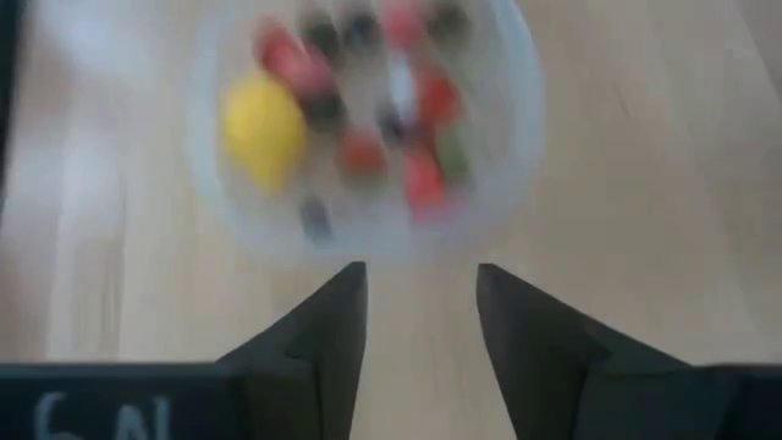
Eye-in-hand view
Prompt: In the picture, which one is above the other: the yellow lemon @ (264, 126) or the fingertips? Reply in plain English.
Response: The yellow lemon @ (264, 126) appears above the fingertips in the picture.

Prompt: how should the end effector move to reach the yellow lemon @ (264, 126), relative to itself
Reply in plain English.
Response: It needs 75 mm to the left, 30 mm up and 109 mm forward.

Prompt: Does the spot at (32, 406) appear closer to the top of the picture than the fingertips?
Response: No.

